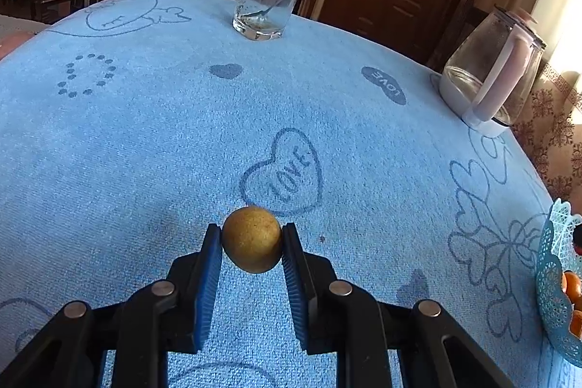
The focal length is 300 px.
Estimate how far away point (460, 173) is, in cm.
25.9
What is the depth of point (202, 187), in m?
0.18
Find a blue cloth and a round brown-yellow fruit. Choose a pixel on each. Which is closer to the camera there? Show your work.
Blue cloth: pixel (90, 159), depth: about 17.1 cm
Round brown-yellow fruit: pixel (250, 230), depth: about 11.1 cm
Compare the depths: 11.1 < 17.1
Answer: round brown-yellow fruit
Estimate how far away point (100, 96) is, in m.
0.21
